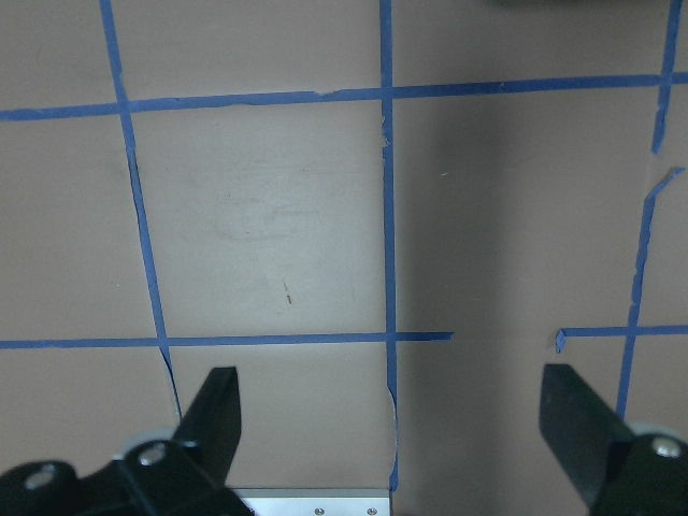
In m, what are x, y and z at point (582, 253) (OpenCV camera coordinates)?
(0.217, -0.003, 0.476)

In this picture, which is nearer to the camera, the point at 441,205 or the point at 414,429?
the point at 441,205

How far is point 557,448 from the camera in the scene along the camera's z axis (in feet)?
0.43

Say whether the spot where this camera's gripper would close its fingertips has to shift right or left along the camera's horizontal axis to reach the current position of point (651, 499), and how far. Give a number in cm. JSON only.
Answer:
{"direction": "right", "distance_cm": 3.6}

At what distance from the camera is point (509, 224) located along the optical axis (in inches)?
18.54

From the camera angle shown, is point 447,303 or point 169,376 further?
point 169,376

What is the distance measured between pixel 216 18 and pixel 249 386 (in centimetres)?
35.6

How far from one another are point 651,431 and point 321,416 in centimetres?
34.9

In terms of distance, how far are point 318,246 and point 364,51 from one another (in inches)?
7.08

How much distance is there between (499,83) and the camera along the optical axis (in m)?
0.43

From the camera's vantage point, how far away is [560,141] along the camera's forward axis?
1.467ft

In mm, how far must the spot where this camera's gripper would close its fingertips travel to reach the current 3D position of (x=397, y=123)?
329

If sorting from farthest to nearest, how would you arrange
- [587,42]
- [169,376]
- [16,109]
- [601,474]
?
[169,376] → [16,109] → [587,42] → [601,474]

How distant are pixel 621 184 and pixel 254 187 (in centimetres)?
33.6

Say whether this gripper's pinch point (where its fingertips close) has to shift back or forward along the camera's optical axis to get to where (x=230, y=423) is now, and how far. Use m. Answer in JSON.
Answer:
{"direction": "back", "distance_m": 0.026}

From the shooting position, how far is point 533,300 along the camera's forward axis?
0.49 meters

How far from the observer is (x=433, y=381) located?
0.52 meters

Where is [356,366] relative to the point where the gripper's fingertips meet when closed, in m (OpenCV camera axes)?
(-0.008, 0.075, 0.361)

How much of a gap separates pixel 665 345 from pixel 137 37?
57.6cm

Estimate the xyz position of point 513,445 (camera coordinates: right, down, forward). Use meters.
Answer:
(0.173, 0.204, 0.542)

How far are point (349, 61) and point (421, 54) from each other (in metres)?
0.06

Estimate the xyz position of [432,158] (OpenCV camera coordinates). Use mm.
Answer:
(72, -89, 455)

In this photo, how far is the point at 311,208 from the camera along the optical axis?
0.47 metres

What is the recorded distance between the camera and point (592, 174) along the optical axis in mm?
455

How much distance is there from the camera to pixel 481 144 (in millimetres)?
450

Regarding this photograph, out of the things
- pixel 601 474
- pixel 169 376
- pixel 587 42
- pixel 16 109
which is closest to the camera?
pixel 601 474

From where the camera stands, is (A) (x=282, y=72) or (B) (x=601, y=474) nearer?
(B) (x=601, y=474)
